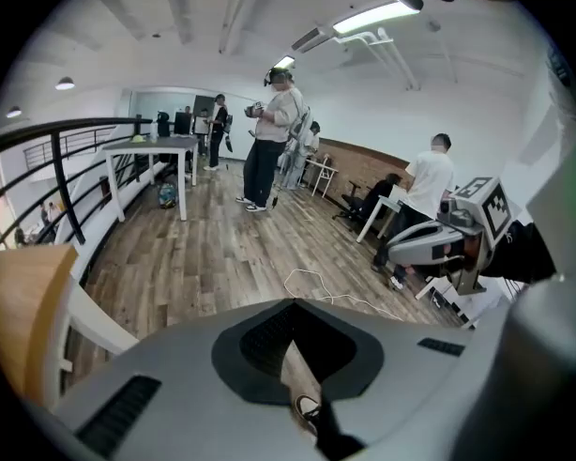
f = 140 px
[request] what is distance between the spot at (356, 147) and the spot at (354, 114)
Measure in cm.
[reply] Approximately 83.2 cm.
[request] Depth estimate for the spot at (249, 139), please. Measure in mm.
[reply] Approximately 4214 mm.
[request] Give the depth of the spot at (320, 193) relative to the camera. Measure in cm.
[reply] Approximately 391.9 cm.
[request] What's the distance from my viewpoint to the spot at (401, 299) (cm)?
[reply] Approximately 122.7 cm.
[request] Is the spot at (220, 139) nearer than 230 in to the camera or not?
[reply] Yes.
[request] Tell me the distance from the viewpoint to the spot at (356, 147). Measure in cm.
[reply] Approximately 277.1 cm.
